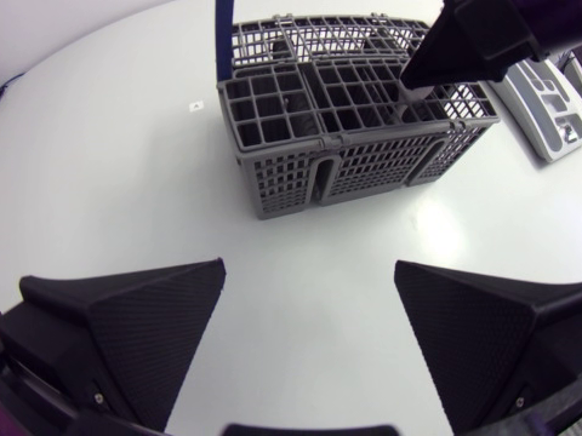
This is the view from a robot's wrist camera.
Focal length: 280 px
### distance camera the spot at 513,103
I'd estimate 315 millimeters.

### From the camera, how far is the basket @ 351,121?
170 millimeters, roughly.

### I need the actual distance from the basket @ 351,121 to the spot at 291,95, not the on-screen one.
It's about 43 millimeters.

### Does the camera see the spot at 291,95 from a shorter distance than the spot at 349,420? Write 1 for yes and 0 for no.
1

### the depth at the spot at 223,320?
230 millimeters, roughly.

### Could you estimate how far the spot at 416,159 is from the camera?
It's roughly 217 millimeters from the lens.

